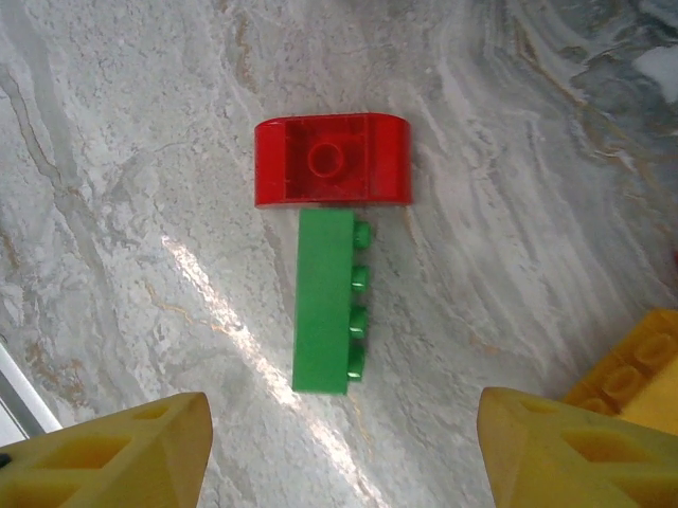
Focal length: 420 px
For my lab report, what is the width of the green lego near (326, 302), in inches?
about 0.8 in
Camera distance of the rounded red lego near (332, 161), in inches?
about 6.0 in
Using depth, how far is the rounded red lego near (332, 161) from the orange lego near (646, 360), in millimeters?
about 130 mm
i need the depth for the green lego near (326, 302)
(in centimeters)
about 14.2 cm
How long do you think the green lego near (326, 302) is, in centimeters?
about 6.3 cm
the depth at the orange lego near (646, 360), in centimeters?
about 14.1 cm
